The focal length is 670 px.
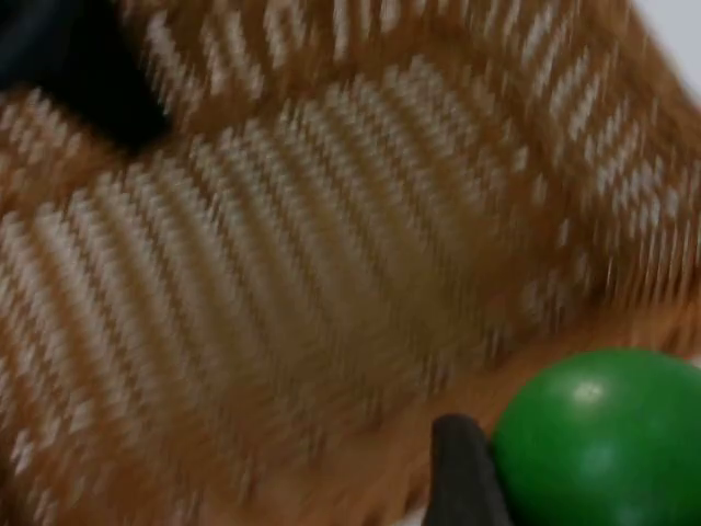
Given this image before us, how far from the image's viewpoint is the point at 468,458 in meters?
0.096

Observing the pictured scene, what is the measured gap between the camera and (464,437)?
0.103m

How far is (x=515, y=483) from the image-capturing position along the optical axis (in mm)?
144

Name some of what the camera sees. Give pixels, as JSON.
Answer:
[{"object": "green ball", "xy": [597, 438]}]

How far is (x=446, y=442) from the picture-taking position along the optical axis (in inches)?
4.07

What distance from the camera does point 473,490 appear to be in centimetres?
8.6
